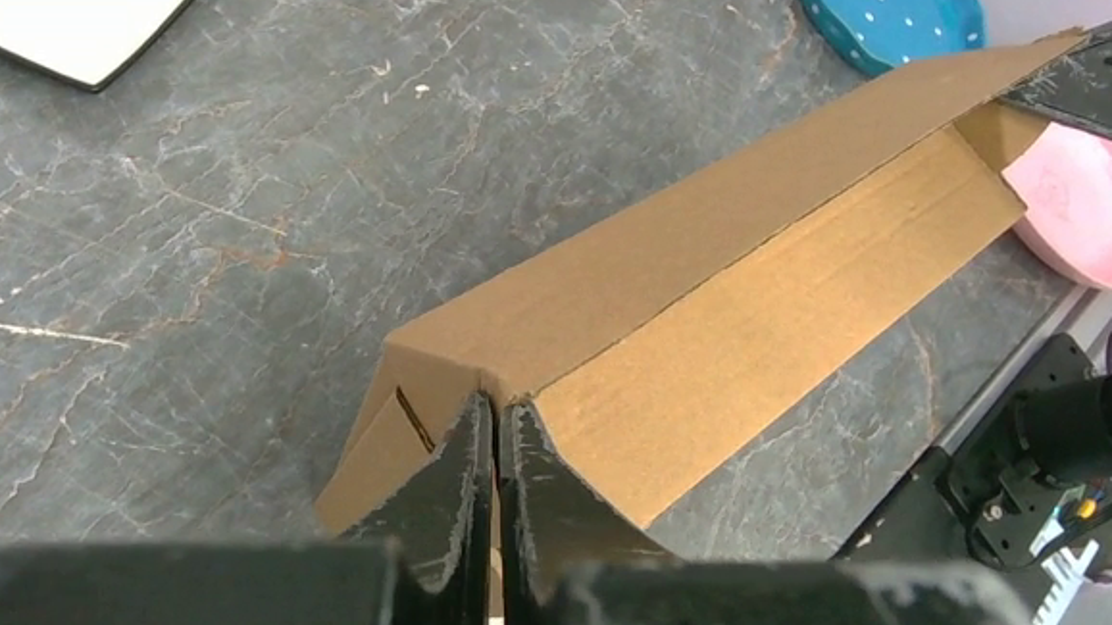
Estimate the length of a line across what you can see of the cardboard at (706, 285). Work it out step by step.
Actual size ≈ 7.4 cm
Opposite edges: (658, 194), (776, 418)
Size in pixels = √((776 − 658)² + (418 − 194)²) = 253 px
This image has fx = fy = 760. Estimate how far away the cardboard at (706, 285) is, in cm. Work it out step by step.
Distance from the camera = focal length × actual size / size in pixels = 760 × 7.4 / 253 = 22.2 cm
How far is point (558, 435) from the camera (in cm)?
18.7
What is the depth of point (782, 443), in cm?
43.8
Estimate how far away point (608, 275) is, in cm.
18.4
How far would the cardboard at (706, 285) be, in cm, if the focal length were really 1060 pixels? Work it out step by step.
Distance from the camera = focal length × actual size / size in pixels = 1060 × 7.4 / 253 = 31.0 cm
